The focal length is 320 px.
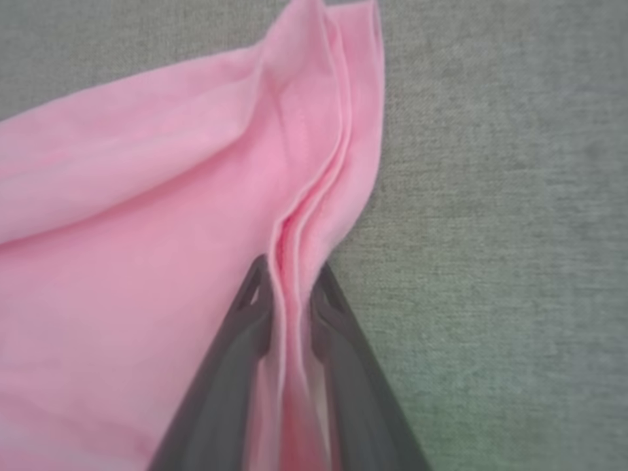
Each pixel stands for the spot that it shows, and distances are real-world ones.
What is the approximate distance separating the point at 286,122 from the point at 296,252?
4.3cm

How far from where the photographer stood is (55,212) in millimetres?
113

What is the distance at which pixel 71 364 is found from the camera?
111 millimetres

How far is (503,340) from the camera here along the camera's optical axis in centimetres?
9.4

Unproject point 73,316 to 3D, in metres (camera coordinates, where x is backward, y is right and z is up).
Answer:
(-0.113, -0.091, -0.031)

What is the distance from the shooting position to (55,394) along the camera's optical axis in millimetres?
112

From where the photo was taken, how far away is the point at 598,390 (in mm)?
90

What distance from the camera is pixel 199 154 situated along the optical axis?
0.346 ft

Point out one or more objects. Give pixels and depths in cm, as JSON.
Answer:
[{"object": "garment", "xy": [121, 261], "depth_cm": 11.2}]

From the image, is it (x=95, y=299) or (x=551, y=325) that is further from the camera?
(x=95, y=299)

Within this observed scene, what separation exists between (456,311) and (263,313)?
2.17 inches

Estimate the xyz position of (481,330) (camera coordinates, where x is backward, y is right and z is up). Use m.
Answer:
(-0.095, 0.046, -0.026)

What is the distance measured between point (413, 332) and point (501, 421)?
0.032 metres

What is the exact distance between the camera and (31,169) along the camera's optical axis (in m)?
0.116

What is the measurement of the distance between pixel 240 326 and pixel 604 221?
10.0 cm

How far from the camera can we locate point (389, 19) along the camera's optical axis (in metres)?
0.107

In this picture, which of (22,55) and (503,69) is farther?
(22,55)
